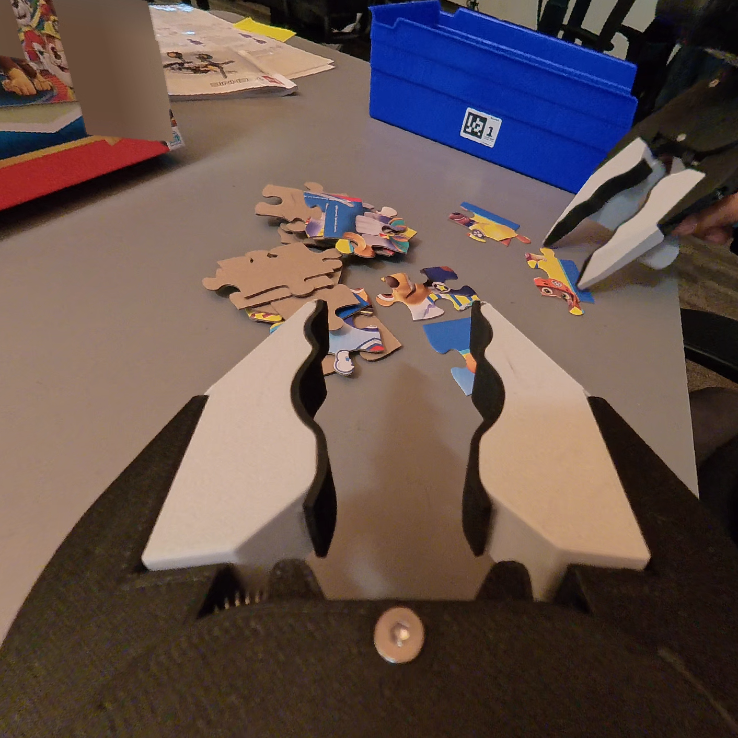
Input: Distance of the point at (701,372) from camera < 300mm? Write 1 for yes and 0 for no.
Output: 0
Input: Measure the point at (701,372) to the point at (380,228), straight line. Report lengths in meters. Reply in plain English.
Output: In the real scene, the point at (701,372) and the point at (380,228) are separated by 0.392m, point to point.
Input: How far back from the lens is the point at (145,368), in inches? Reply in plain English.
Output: The camera sees the point at (145,368) at a depth of 8.5in.
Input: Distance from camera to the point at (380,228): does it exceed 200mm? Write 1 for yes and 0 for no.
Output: 1
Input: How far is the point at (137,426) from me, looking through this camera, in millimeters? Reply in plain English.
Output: The point at (137,426) is at a depth of 196mm.
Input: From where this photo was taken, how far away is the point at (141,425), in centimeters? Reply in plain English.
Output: The estimated depth of the point at (141,425) from the camera is 19.6cm.
